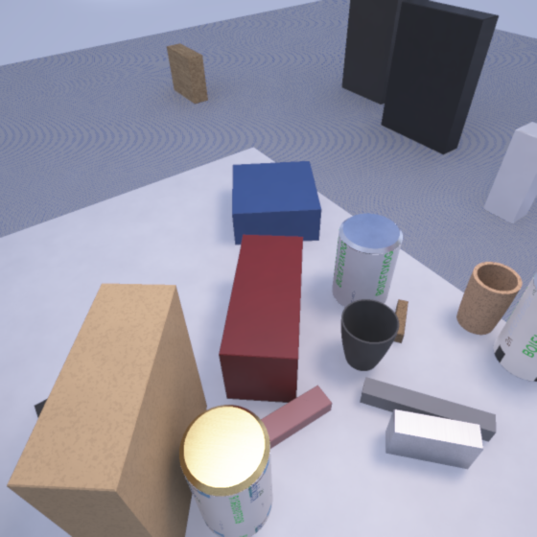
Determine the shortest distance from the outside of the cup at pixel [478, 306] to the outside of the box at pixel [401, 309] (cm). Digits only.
6.1
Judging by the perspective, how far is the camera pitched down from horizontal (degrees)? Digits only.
44
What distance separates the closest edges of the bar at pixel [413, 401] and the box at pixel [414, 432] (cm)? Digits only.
1.2
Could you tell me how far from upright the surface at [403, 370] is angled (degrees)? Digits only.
90
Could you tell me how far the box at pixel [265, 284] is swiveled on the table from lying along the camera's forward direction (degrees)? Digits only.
6
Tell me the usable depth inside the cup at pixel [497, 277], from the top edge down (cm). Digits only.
7.1
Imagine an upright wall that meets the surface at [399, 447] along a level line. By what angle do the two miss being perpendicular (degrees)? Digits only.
90
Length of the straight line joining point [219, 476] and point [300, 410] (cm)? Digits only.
15.8
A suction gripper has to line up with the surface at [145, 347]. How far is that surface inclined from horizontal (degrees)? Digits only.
0
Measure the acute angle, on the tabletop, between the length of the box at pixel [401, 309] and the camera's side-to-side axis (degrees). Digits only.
72
